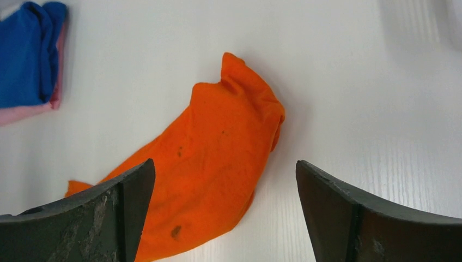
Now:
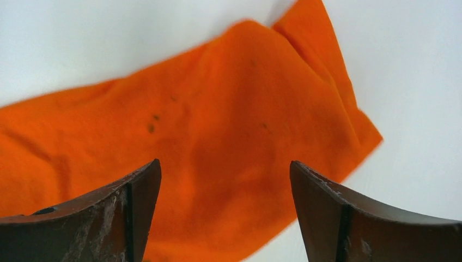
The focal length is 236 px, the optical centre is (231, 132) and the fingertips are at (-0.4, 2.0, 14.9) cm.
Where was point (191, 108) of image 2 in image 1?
[192, 136]
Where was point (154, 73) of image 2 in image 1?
[174, 125]
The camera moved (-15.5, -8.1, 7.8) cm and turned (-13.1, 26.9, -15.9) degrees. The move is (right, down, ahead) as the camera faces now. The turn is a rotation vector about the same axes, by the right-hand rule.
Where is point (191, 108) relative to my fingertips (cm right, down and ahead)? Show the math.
Match in image 1: (192, 136)
Lens distortion: small
With the camera's turn undone = (192, 136) rotated by (13.1, -26.9, 15.9) degrees = (65, 43)
Parallax in x = 65 − 191 = -126 px
Pixels from centre = 65 − 231 = -166 px
Depth = (focal length × move right − pixels from centre × move ahead) ÷ parallax = (236 × (-15.5) − (-166) × 7.8) ÷ (-126) = (-3658 − (-1294.8)) ÷ (-126) = -2363.2 ÷ (-126) = 18.8 cm
Right of the camera = (x − centre x) × depth ÷ focal length = (191 − 231) × 18.8 ÷ 236 = -3.2 cm
Down from the camera = (y − centre y) × depth ÷ focal length = (108 − 132) × 18.8 ÷ 236 = -1.9 cm
Offset = (right, down, depth) − fingertips = (-3.2, -1.9, 18.8) − (-0.4, 2.0, 14.9) = (-2.8, -3.9, 3.9) cm
Between the fingers? no
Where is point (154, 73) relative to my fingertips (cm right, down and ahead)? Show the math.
Match in image 1: (174, 125)
Lens distortion: small
With the camera's turn undone = (174, 125) rotated by (13.1, -26.9, 15.9) degrees = (39, 19)
Parallax in x = 39 − 154 = -115 px
Pixels from centre = 39 − 231 = -192 px
Depth = (focal length × move right − pixels from centre × move ahead) ÷ parallax = (236 × (-15.5) − (-192) × 7.8) ÷ (-115) = (-3658 − (-1497.6)) ÷ (-115) = -2160.4 ÷ (-115) = 18.8 cm
Right of the camera = (x − centre x) × depth ÷ focal length = (154 − 231) × 18.8 ÷ 236 = -6.1 cm
Down from the camera = (y − centre y) × depth ÷ focal length = (73 − 132) × 18.8 ÷ 236 = -4.7 cm
Offset = (right, down, depth) − fingertips = (-6.1, -4.7, 18.8) − (-0.4, 2.0, 14.9) = (-5.7, -6.7, 3.9) cm
Between the fingers? no
